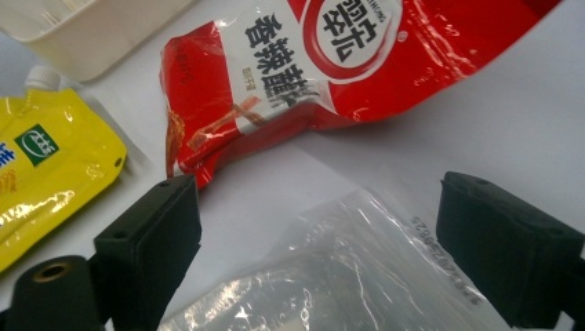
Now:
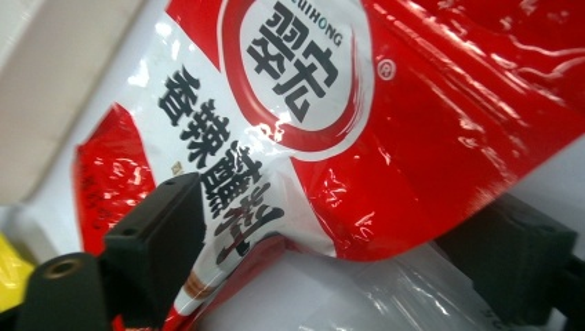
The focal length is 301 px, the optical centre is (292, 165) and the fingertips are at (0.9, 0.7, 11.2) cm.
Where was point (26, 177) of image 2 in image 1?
[101, 64]
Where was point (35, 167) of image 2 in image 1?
[111, 59]
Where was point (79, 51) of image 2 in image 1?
out of view
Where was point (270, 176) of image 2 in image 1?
[312, 88]
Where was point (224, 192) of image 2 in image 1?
[277, 88]
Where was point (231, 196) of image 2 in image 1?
[281, 90]
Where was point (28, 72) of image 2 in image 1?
out of view
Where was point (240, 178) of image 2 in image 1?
[290, 85]
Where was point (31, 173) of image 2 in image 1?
[106, 62]
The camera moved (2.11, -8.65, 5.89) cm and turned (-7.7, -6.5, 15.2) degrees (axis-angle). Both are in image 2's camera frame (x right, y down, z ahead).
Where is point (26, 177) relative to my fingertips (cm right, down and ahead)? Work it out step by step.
Match in image 1: (101, 64)
Lens distortion: small
Corrected for the turn = (101, 64) rotated by (7.7, 6.5, -15.2) degrees = (115, 75)
Shift in y = 75 - 177 = -102 px
Pixels from centre = 75 - 165 = -90 px
Depth = (focal length * move down - pixels from centre * move ahead) / shift = (301 * (-8.65) - (-90) * 5.89) / (-102) = (-2603.65 - (-530.1)) / (-102) = -2073.55 / (-102) = 20.3 cm
Right of the camera ~ -18.1 cm
Down from the camera ~ 0.8 cm
From the fingertips = (right, down, depth) - fingertips = (-18.1, 0.8, 20.3) - (0.9, 0.7, 11.2) = (-19.0, 0.1, 9.1) cm
Between the fingers? no
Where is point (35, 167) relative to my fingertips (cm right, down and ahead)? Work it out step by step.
Match in image 1: (111, 59)
Lens distortion: small
Corrected for the turn = (111, 59) rotated by (7.7, 6.5, -15.2) degrees = (122, 67)
Shift in y = 67 - 167 = -100 px
Pixels from centre = 67 - 165 = -98 px
Depth = (focal length * move down - pixels from centre * move ahead) / shift = (301 * (-8.65) - (-98) * 5.89) / (-100) = (-2603.65 - (-577.22)) / (-100) = -2026.43 / (-100) = 20.3 cm
Right of the camera ~ -17.5 cm
Down from the camera ~ 0.2 cm
From the fingertips = (right, down, depth) - fingertips = (-17.5, 0.2, 20.3) - (0.9, 0.7, 11.2) = (-18.4, -0.5, 9.1) cm
Between the fingers? no
